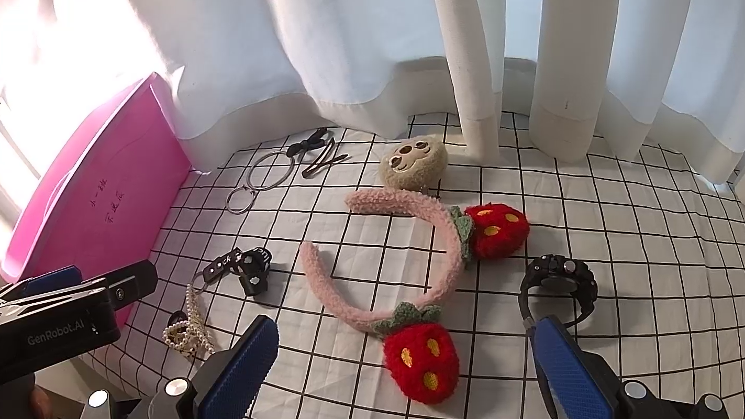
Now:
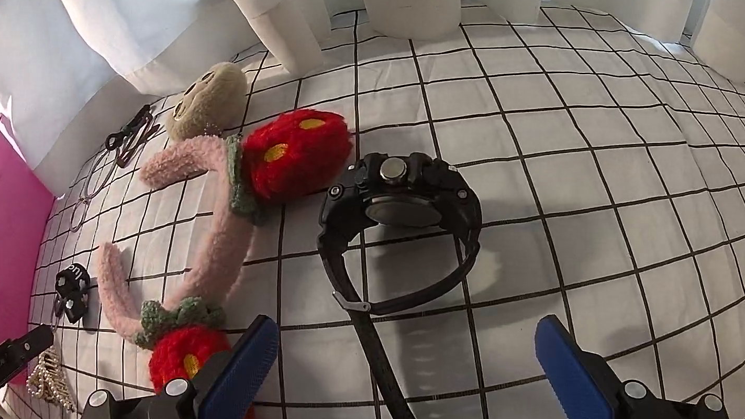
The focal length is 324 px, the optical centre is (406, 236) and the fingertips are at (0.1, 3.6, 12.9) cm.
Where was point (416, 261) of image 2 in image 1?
[553, 308]
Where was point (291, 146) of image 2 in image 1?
[503, 230]
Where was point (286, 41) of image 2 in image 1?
[483, 141]
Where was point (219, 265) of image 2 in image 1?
[451, 289]
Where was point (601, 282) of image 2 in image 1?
[638, 337]
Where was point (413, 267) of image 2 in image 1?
[552, 311]
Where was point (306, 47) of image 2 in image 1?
[493, 148]
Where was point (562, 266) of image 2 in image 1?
[621, 325]
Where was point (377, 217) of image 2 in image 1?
[543, 283]
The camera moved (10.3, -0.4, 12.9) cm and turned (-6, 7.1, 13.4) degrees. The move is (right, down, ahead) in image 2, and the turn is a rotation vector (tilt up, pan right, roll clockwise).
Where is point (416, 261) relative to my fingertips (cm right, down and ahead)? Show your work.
In image 1: (553, 308)
Lens distortion: too large to triangulate
Depth ≈ 15.6 cm
Right of the camera = (x - centre x) × depth / focal length = (416 - 406) × 15.6 / 324 = 0.5 cm
Down from the camera = (y - centre y) × depth / focal length = (261 - 236) × 15.6 / 324 = 1.2 cm
From the fingertips = (right, down, depth) - fingertips = (0.5, 1.2, 15.6) - (0.1, 3.6, 12.9) = (0.4, -2.4, 2.7) cm
If I closed now, would that point be between the fingertips? no
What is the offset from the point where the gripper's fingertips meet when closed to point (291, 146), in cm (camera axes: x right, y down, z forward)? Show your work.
In image 1: (503, 230)
Lens distortion: too large to triangulate
Depth ≈ 15.4 cm
Right of the camera ≈ -5.9 cm
Down from the camera ≈ -4.6 cm
From the fingertips = (right, down, depth) - fingertips = (-5.9, -4.6, 15.4) - (0.1, 3.6, 12.9) = (-6.0, -8.2, 2.5) cm
If I closed now, would that point be between the fingertips? no
